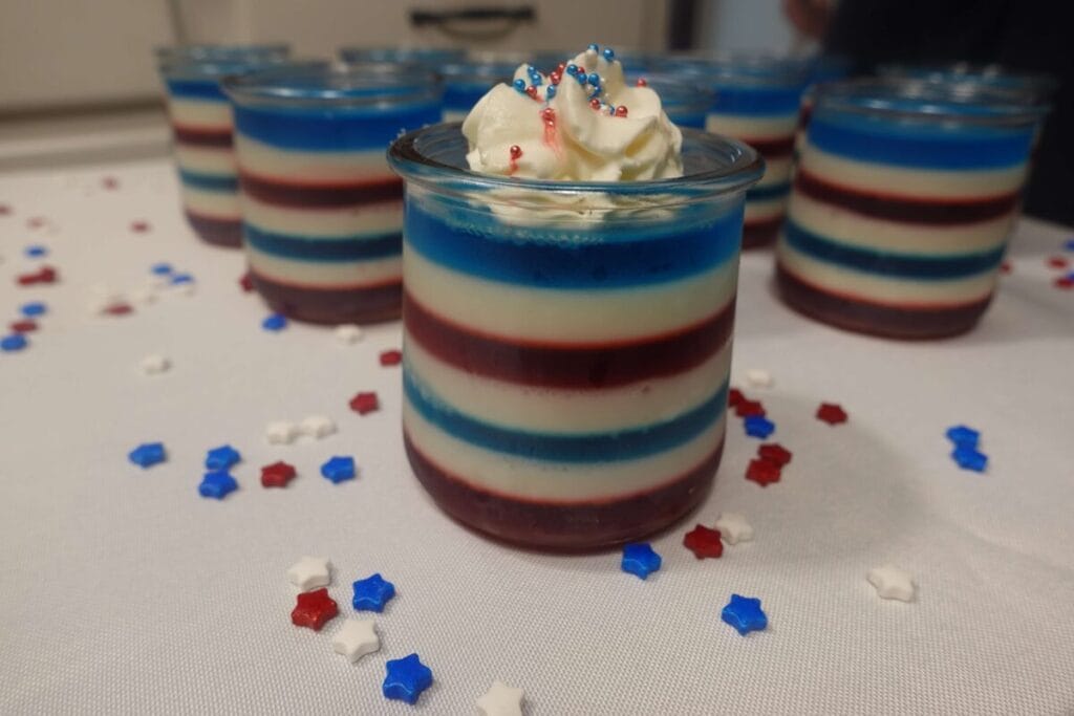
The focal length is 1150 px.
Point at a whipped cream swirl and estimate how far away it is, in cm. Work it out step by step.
Pixel: (573, 127)
Edges: (463, 123), (678, 129)
Apparent size = √((678 - 463)² + (129 - 123)²) = 215 px
Real size ≈ 4.5 cm
Depth = focal length · real size / apparent size = 1150 · 4.5 / 215 = 24.1 cm
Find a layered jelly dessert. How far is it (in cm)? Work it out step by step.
Pixel: (571, 308)
Edges: (562, 548), (579, 55)
Apparent size = √((579 - 562)² + (548 - 55)²) = 493 px
Real size ≈ 10.2 cm
Depth = focal length · real size / apparent size = 1150 · 10.2 / 493 = 23.8 cm
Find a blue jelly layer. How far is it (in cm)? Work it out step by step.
Pixel: (573, 251)
Edges: (408, 243), (736, 251)
Apparent size = √((736 - 408)² + (251 - 243)²) = 328 px
Real size ≈ 6.4 cm
Depth = focal length · real size / apparent size = 1150 · 6.4 / 328 = 22.4 cm
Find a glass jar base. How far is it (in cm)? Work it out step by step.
Pixel: (564, 517)
Edges: (433, 499), (700, 503)
Apparent size = √((700 - 433)² + (503 - 499)²) = 267 px
Real size ≈ 5.7 cm
Depth = focal length · real size / apparent size = 1150 · 5.7 / 267 = 24.6 cm
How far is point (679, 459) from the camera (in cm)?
24.8
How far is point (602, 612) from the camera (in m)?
0.23
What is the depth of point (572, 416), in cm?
23.5
